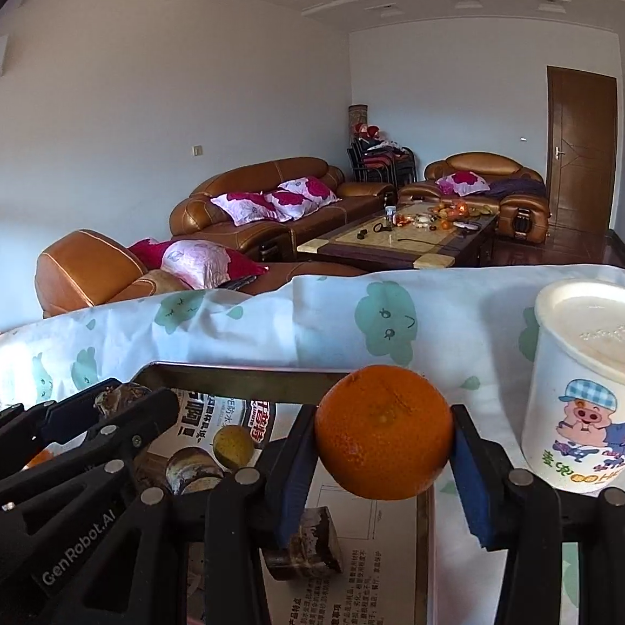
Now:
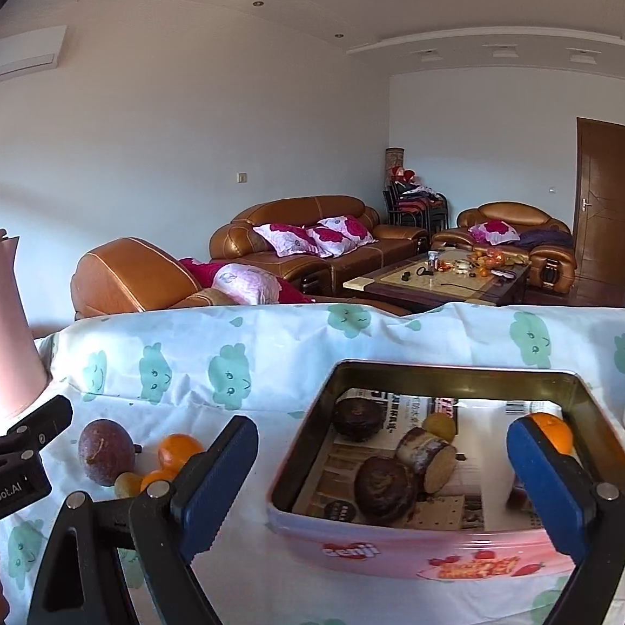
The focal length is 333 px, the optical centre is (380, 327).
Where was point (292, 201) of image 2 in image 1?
[250, 168]
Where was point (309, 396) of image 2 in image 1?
hidden
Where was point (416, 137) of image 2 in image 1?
[380, 93]
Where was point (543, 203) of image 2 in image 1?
[514, 152]
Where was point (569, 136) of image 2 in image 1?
[539, 85]
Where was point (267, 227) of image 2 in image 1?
[224, 197]
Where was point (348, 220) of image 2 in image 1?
[309, 181]
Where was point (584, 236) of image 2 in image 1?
[559, 185]
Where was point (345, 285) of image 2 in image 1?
[299, 249]
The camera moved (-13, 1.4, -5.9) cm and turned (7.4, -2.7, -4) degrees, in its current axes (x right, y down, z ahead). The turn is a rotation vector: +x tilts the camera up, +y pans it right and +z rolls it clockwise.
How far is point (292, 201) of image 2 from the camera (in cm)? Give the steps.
In image 1: (250, 168)
Lens distortion: too large to triangulate
Depth ≈ 284.9 cm
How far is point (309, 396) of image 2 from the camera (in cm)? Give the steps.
In image 1: hidden, so can't triangulate
Depth ≈ 28.4 cm
